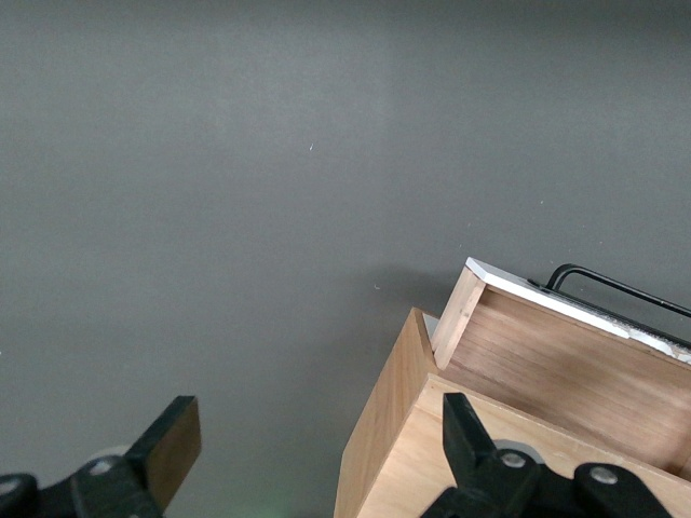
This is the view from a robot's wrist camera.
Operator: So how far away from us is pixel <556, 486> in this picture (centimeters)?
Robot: 10.2
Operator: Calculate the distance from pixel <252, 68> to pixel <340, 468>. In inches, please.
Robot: 21.8
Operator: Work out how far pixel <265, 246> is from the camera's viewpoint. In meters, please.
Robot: 0.567
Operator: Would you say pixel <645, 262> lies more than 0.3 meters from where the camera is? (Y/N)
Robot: Y.
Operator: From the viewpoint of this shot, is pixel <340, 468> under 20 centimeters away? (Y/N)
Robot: N.
